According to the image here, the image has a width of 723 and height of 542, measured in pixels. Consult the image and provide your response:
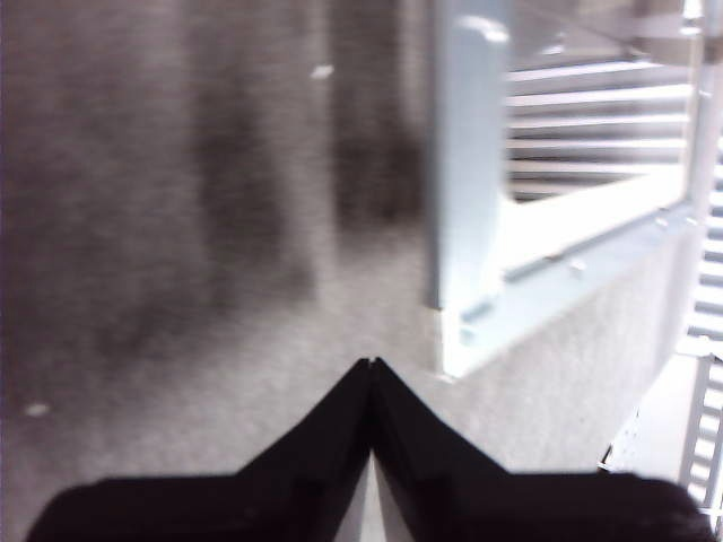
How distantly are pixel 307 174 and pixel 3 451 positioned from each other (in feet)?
0.30

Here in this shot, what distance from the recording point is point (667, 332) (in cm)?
56.7

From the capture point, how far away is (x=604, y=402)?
1.386 feet

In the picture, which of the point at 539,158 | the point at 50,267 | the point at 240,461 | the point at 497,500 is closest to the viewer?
the point at 497,500

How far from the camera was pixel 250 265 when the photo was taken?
0.436 feet

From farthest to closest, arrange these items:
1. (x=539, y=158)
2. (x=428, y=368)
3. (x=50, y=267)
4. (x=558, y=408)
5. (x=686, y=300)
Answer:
1. (x=686, y=300)
2. (x=558, y=408)
3. (x=539, y=158)
4. (x=428, y=368)
5. (x=50, y=267)

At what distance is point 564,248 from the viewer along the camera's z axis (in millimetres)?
182

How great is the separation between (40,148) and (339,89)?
79 mm

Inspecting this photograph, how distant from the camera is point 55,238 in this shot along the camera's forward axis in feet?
0.32

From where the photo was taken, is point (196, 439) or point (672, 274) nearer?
point (196, 439)

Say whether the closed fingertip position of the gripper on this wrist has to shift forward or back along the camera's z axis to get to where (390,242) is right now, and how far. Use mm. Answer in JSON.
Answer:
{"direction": "forward", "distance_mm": 52}

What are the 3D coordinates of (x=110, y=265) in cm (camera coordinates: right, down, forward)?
(-5.4, -0.1, 10.7)

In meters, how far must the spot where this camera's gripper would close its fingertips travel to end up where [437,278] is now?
0.03

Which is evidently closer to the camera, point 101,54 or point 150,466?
point 101,54

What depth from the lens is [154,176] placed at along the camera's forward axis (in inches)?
4.35

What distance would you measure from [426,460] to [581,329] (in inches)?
11.61

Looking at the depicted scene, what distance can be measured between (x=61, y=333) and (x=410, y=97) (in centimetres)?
12.2

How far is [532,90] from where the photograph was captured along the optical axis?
0.23 metres

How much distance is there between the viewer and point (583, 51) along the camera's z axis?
0.27 meters

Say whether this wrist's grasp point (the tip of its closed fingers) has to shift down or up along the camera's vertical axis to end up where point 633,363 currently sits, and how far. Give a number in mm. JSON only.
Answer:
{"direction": "down", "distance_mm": 55}

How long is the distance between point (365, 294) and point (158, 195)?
77mm

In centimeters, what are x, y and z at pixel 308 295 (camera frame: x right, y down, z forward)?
(-1.8, 0.7, 15.0)

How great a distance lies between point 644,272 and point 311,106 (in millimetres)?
400

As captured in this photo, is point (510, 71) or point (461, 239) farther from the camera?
point (510, 71)

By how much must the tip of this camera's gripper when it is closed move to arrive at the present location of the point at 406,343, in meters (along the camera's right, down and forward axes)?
(0.013, -0.003, 0.069)

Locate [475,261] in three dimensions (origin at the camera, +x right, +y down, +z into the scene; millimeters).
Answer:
(27, -3, 132)

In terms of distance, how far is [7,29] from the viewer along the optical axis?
87mm
